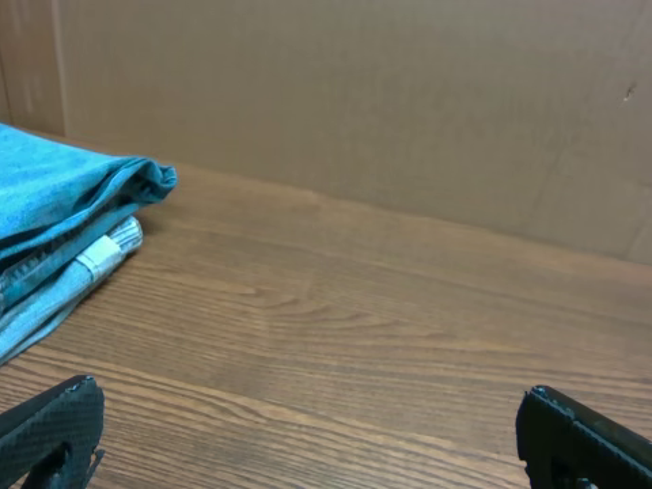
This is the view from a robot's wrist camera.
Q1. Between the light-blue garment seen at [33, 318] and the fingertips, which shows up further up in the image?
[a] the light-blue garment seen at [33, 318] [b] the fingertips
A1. a

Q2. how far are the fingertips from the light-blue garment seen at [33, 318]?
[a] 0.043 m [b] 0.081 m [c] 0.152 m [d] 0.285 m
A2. d

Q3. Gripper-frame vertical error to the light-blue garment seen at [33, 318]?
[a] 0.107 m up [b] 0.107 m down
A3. b

